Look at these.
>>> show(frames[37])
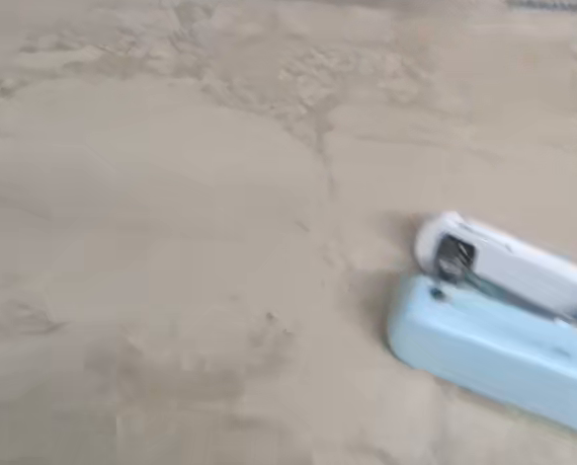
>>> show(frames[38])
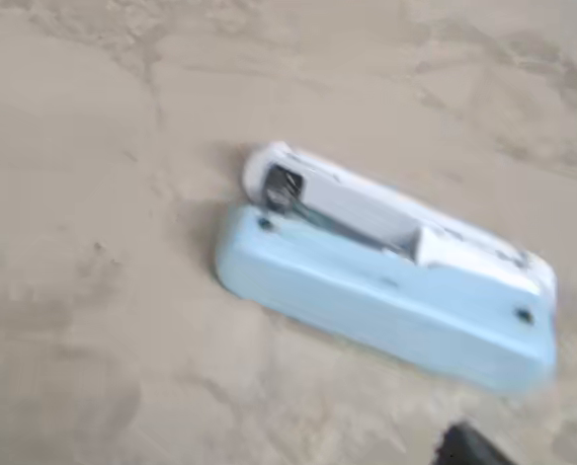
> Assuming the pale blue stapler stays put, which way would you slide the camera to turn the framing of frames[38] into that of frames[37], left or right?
left
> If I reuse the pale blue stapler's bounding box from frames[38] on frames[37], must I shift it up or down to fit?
down
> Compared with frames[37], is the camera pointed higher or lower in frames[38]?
lower
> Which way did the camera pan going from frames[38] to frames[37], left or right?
left
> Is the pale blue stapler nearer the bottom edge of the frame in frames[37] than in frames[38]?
yes
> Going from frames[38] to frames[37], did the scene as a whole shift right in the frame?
yes
